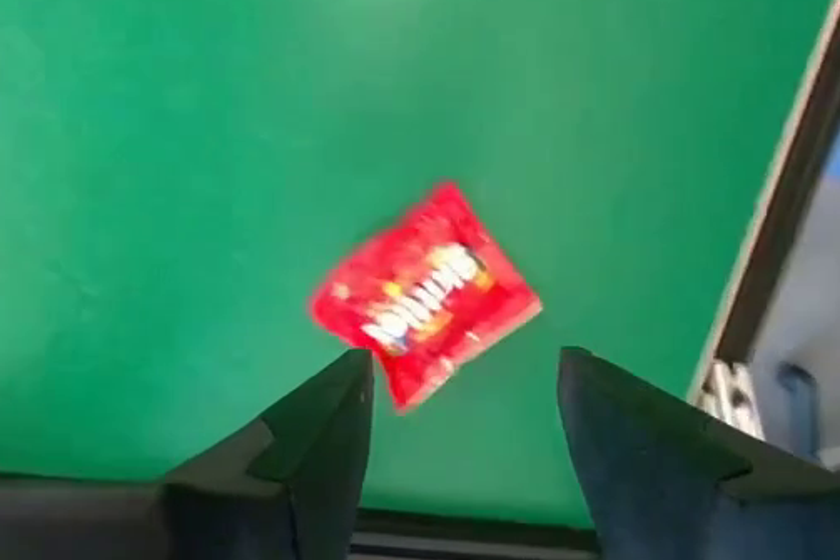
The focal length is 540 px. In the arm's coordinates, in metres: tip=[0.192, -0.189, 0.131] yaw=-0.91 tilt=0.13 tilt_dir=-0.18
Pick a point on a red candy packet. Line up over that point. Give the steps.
Red candy packet: at (425, 298)
Going straight down, the gripper lands at: (416, 247)
Gap right in the image ≈ 0.004 m
Gap up in the image ≈ -0.023 m
Image right, in the arm's axes = (cos(yaw), sin(yaw)) = (cos(-0.91), sin(-0.91)) = (0.614, -0.790)
Image up, in the arm's axes = (-sin(yaw), cos(yaw)) = (0.790, 0.614)
Move = gap right × image right + gap up × image up = 0.004 × (0.614, -0.790) + (-0.023) × (0.790, 0.614) = (-0.016, -0.017) m
Target = tip + move = (0.192, -0.189) + (-0.016, -0.017) = (0.176, -0.206) m
Length of the move = √((-0.016)² + (-0.017)²) = 0.023 m
Lined up before moving (within 0.02 m)? 0.023 ≥ 0.02, so no
